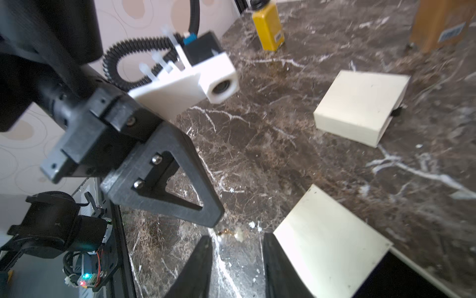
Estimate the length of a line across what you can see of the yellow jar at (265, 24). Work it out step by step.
Physical size ≈ 5.3 cm
Edge pixels: (255, 27), (279, 21)
Size in pixels = √((279 - 255)² + (27 - 21)²) = 25 px
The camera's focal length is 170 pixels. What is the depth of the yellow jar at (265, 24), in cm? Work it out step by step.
Depth = focal length × physical size / size in pixels = 170 × 5.3 / 25 = 36.0 cm
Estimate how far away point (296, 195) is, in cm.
23.3
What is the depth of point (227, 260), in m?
0.236
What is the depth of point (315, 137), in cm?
25.9
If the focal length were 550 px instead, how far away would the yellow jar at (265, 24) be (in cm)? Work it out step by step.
Depth = focal length × physical size / size in pixels = 550 × 5.3 / 25 = 116.6 cm
